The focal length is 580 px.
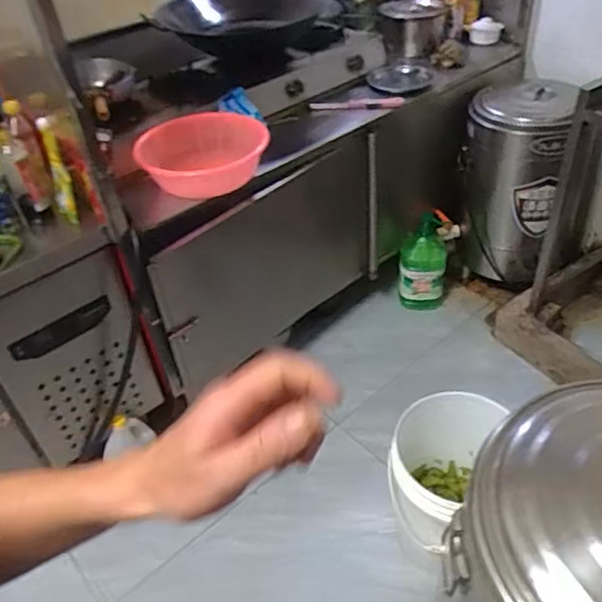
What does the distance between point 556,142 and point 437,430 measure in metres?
0.929

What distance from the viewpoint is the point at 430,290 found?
6.942 feet

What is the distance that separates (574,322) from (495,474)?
5.116 feet

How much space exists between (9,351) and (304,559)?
884mm

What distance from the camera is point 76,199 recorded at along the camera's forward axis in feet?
4.537

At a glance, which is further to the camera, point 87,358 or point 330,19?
point 330,19

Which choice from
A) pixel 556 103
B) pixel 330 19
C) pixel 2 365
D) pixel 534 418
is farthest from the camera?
pixel 330 19

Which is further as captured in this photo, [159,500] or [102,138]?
[102,138]

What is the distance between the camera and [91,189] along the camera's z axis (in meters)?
1.338

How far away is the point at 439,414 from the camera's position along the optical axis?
146.6 centimetres

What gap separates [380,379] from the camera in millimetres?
1901

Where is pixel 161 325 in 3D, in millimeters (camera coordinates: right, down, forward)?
(-368, 64, 1542)

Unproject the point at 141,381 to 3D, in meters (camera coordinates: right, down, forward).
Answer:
(-0.446, 0.224, 1.630)

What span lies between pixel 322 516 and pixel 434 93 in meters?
1.346

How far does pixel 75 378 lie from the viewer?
1501 mm

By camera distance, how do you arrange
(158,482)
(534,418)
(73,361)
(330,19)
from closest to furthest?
1. (158,482)
2. (534,418)
3. (73,361)
4. (330,19)

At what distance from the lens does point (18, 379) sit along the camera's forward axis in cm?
137.8

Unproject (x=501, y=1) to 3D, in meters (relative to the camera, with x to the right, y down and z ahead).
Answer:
(0.718, -1.072, 2.088)

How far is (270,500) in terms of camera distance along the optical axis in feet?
5.307

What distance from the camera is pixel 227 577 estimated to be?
4.864ft

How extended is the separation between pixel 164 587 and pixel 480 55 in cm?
201.6

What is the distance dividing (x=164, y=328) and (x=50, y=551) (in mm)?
1143

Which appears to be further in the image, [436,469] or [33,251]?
[436,469]
